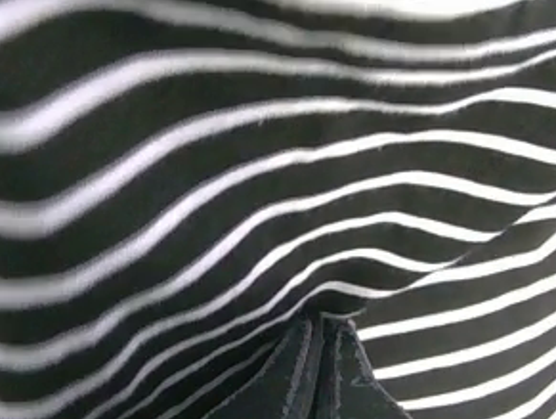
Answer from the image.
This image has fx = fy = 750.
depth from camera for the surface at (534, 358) 18.4 cm
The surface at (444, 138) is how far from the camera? 13.6 cm
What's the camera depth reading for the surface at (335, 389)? 10.3 cm
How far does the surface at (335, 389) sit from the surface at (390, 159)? 4.7 cm
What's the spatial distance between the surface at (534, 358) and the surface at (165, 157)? 12.4 cm
